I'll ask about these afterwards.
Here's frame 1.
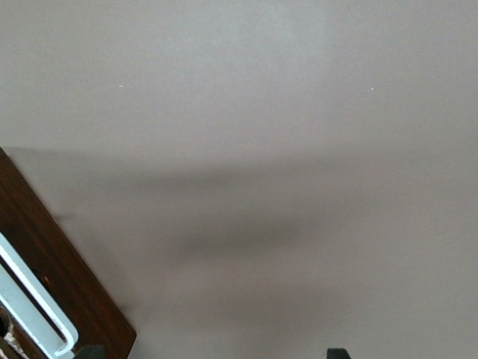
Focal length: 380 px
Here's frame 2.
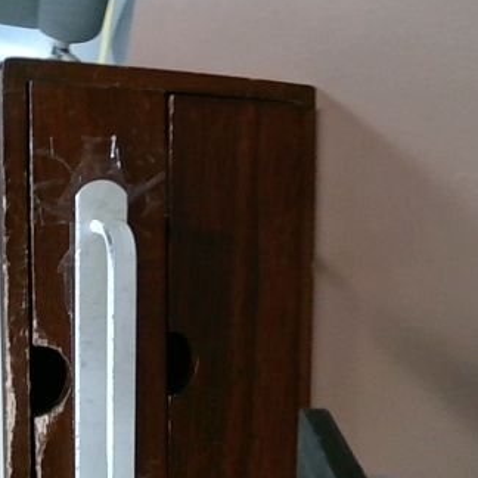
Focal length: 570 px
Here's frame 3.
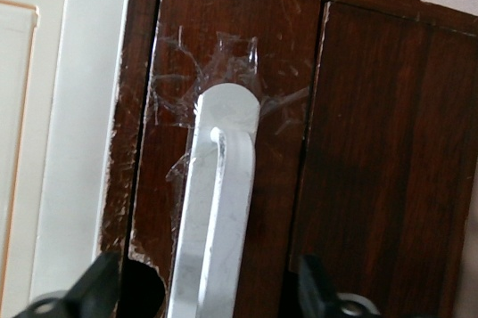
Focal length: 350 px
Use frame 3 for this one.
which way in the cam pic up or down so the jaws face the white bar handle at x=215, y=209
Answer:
Up
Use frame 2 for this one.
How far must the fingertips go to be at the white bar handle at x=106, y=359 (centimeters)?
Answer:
Approx. 15.6 cm
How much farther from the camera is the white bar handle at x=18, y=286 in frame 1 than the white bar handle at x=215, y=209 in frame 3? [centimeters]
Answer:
28.5 cm
